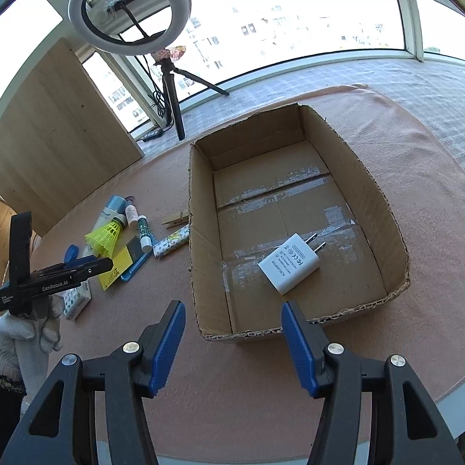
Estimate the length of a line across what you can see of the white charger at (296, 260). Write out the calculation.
True size: about 3.5 cm
Edges: (283, 243), (308, 275)
Apparent size = sqrt((308 - 283)^2 + (275 - 243)^2) = 41 px
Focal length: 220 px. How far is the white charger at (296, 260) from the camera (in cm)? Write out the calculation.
Depth = focal length * true size / apparent size = 220 * 3.5 / 41 = 18.8 cm
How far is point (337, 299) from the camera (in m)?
0.176
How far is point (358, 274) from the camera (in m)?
0.177
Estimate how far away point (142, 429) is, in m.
0.041
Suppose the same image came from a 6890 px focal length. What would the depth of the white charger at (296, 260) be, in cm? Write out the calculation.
Depth = focal length * true size / apparent size = 6890 * 3.5 / 41 = 588.2 cm
